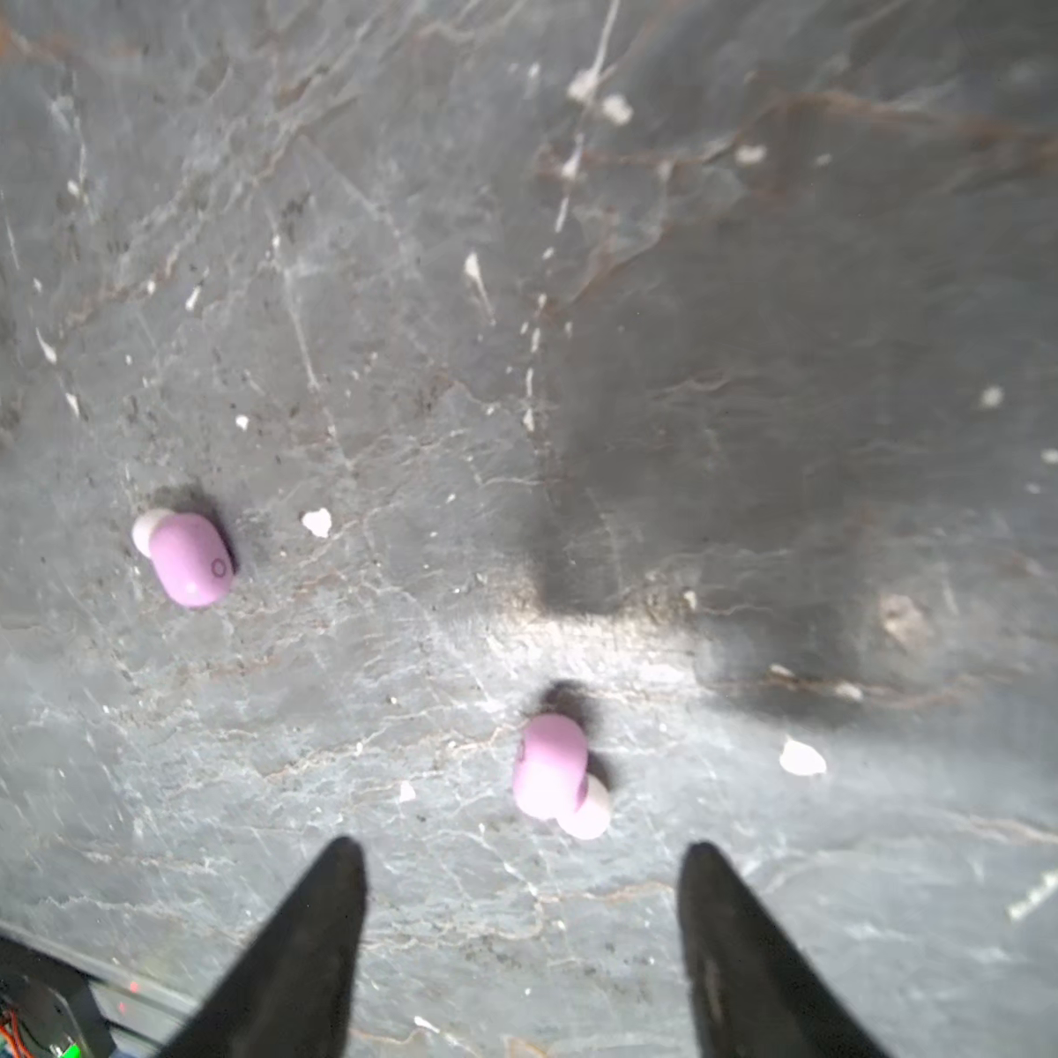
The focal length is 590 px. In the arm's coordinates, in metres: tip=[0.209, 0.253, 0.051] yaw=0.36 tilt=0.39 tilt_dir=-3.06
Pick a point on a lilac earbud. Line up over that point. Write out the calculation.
Lilac earbud: at (182, 541)
Spot straight below the gripper: (582, 721)
Error right in the image ≈ -0.096 m
Error up in the image ≈ 0.029 m
Image right, in the arm's axes = (cos(yaw), sin(yaw)) = (cos(0.36), sin(0.36)) = (0.936, 0.352)
Image up, in the arm's axes = (-sin(yaw), cos(yaw)) = (-0.352, 0.936)
Move = error right * image right + error up * image up = -0.096 * (0.936, 0.352) + 0.029 * (-0.352, 0.936) = (-0.100, -0.007) m
Target = tip + move = (0.209, 0.253) + (-0.100, -0.007) = (0.109, 0.246) m
Distance to move = sqrt((-0.100)^2 + (-0.007)^2) = 0.100 m
Lined up to begin with (within 0.02 m)? 0.100 >= 0.02, so no
